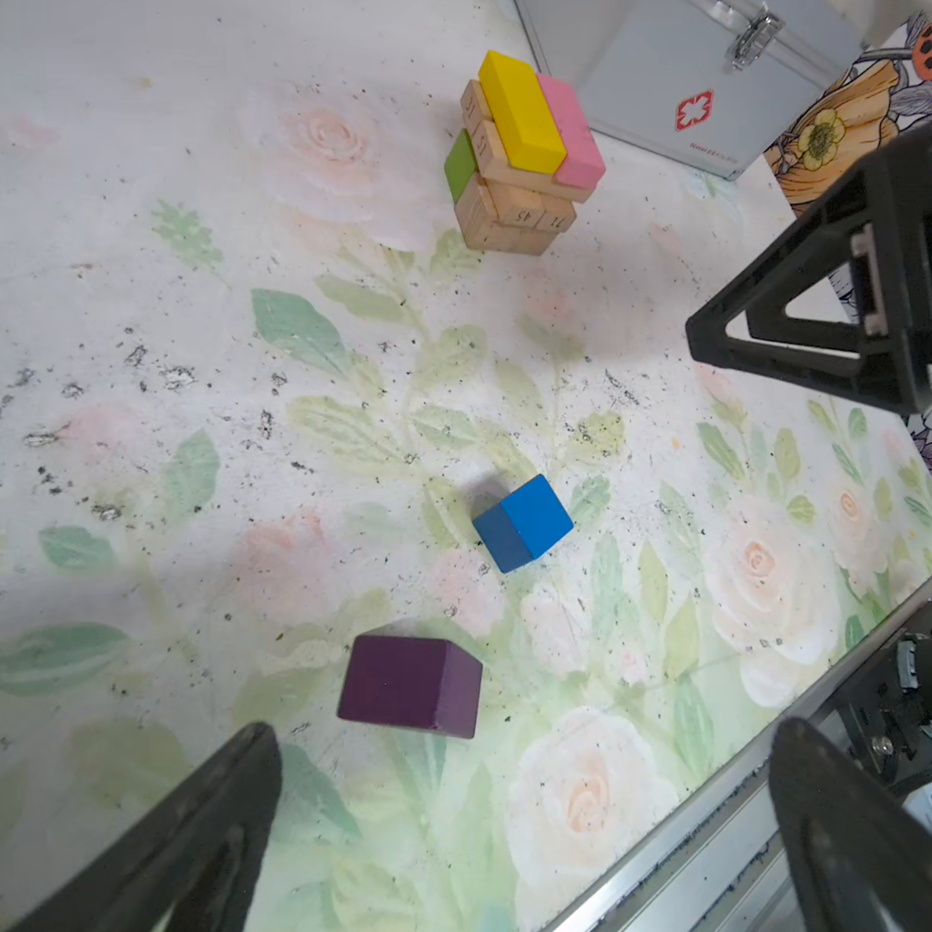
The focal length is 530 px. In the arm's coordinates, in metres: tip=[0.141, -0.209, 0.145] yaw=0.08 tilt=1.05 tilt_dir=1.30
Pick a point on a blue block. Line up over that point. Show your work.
Blue block: pixel (524, 524)
Spot straight below the gripper: (337, 758)
Offset right in the picture ≈ 0.061 m
Offset up in the picture ≈ 0.087 m
Picture right, in the arm's axes = (cos(yaw), sin(yaw)) = (cos(0.08), sin(0.08)) = (0.997, 0.080)
Picture up, in the arm's axes = (-sin(yaw), cos(yaw)) = (-0.080, 0.997)
Move = offset right * picture right + offset up * picture up = 0.061 * (0.997, 0.080) + 0.087 * (-0.080, 0.997) = (0.054, 0.092) m
Goal = tip + move = (0.141, -0.209) + (0.054, 0.092) = (0.195, -0.117) m
Length of the move = sqrt(0.054^2 + 0.092^2) = 0.107 m
Lined up before moving (within 0.02 m)? 0.107 >= 0.02, so no
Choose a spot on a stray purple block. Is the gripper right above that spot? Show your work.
Stray purple block: pixel (409, 680)
Spot straight below the gripper: (337, 758)
Offset right in the picture ≈ 0.017 m
Offset up in the picture ≈ 0.025 m
Picture right, in the arm's axes = (cos(yaw), sin(yaw)) = (cos(0.08), sin(0.08)) = (0.997, 0.080)
Picture up, in the arm's axes = (-sin(yaw), cos(yaw)) = (-0.080, 0.997)
Move = offset right * picture right + offset up * picture up = 0.017 * (0.997, 0.080) + 0.025 * (-0.080, 0.997) = (0.015, 0.026) m
Goal = tip + move = (0.141, -0.209) + (0.015, 0.026) = (0.156, -0.183) m
Length of the move = sqrt(0.015^2 + 0.026^2) = 0.030 m
Lined up (within 0.02 m)? 0.030 >= 0.02, so no
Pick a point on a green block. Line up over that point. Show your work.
Green block: pixel (462, 168)
Spot straight below the gripper: (337, 758)
Offset right in the picture ≈ 0.021 m
Offset up in the picture ≈ 0.300 m
Picture right, in the arm's axes = (cos(yaw), sin(yaw)) = (cos(0.08), sin(0.08)) = (0.997, 0.080)
Picture up, in the arm's axes = (-sin(yaw), cos(yaw)) = (-0.080, 0.997)
Move = offset right * picture right + offset up * picture up = 0.021 * (0.997, 0.080) + 0.300 * (-0.080, 0.997) = (-0.003, 0.301) m
Goal = tip + move = (0.141, -0.209) + (-0.003, 0.301) = (0.138, 0.092) m
Length of the move = sqrt((-0.003)^2 + 0.301^2) = 0.301 m
Lined up before moving (within 0.02 m)? 0.301 >= 0.02, so no
